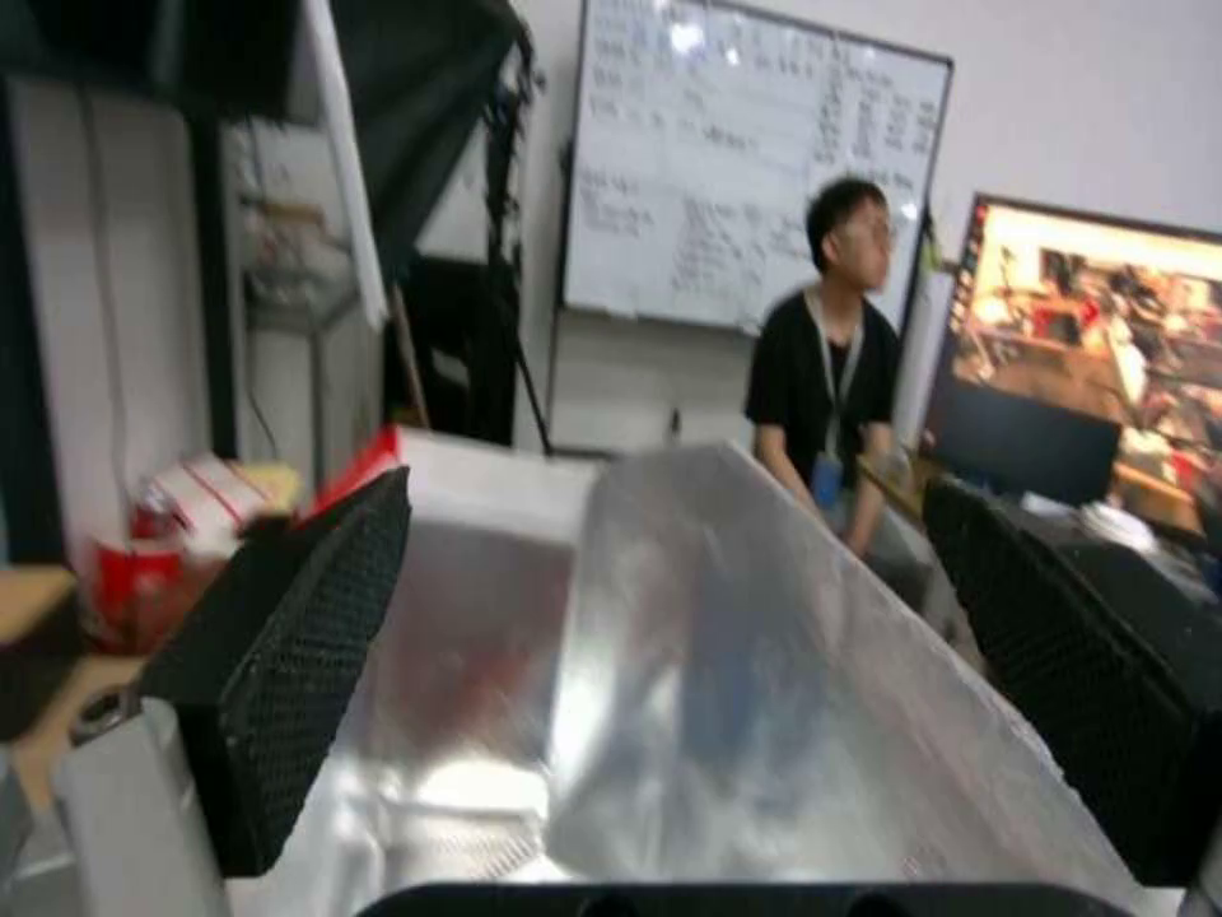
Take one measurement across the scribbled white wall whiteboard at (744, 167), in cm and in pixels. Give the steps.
Actual span ≈ 144.7 cm
Endpoints: (573, 143), (931, 194)
Span in pixels = √((931 − 573)² + (194 − 143)²) = 362 px
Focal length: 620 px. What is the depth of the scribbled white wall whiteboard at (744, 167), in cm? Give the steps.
Distance from the camera = focal length × actual span / span in pixels = 620 × 144.7 / 362 = 247.8 cm
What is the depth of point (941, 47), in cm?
241.8
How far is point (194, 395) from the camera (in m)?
1.11
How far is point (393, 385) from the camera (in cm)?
246.5
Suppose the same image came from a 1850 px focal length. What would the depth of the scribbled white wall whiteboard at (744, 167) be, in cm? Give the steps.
Distance from the camera = focal length × actual span / span in pixels = 1850 × 144.7 / 362 = 739.5 cm
